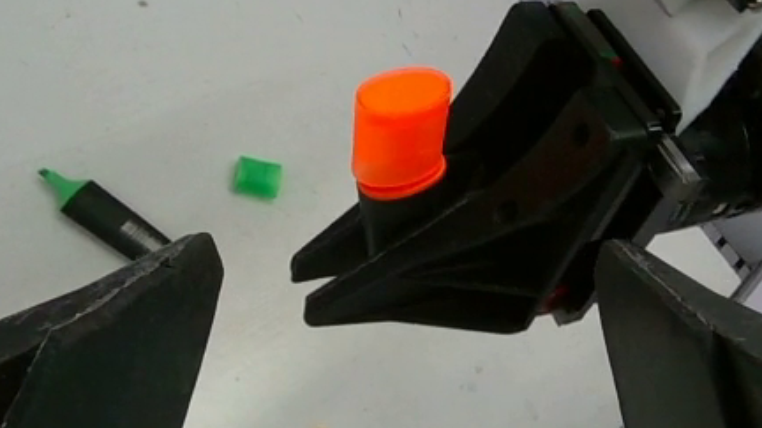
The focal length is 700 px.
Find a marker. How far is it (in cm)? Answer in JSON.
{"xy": [87, 205], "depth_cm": 42.3}
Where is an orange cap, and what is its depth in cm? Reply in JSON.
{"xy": [401, 103], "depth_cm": 17.9}
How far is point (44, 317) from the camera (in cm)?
9.8
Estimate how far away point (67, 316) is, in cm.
9.8
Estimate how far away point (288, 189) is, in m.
0.51
